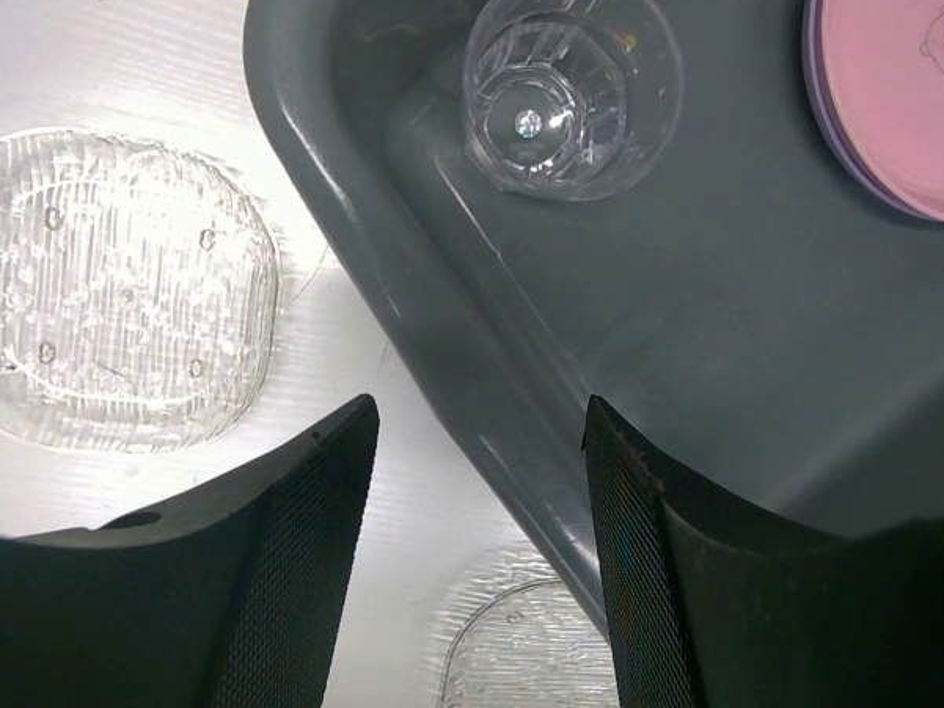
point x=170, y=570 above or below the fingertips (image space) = Below
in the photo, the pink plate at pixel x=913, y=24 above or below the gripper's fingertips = Above
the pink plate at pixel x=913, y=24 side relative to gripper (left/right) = Right
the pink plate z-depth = 33 centimetres
